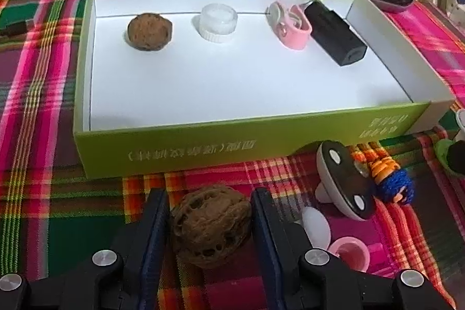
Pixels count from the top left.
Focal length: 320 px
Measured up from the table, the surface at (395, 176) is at 1.6 centimeters.
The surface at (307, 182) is 0.0 centimeters above the table.
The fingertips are 1.7 centimeters off the table.
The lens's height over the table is 13.7 centimeters.
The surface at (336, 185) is 2.4 centimeters above the table.
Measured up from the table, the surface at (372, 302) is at 6.5 centimeters.
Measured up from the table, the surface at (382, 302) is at 6.6 centimeters.
